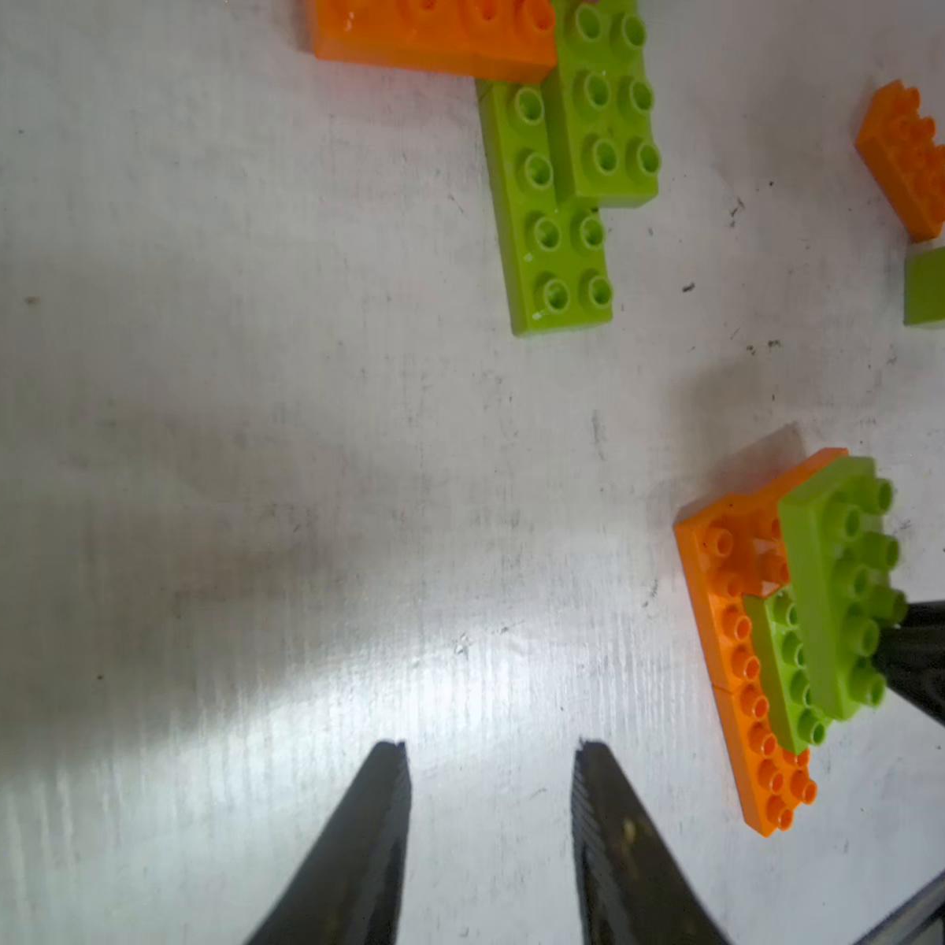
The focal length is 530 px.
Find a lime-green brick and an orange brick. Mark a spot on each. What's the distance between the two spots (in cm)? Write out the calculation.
Lime-green brick: at (597, 90), depth ≈ 14.6 cm
Orange brick: at (465, 37), depth ≈ 12.8 cm
Difference across the image ≈ 3.6 cm
Depth difference = 14.6 − 12.8 = 1.8 cm
Distance = √(difference across the image² + depth difference²) = √(3.6² + 1.8²) = 4.0 cm
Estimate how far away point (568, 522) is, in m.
0.172
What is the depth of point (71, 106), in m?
0.111
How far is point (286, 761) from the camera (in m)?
0.135
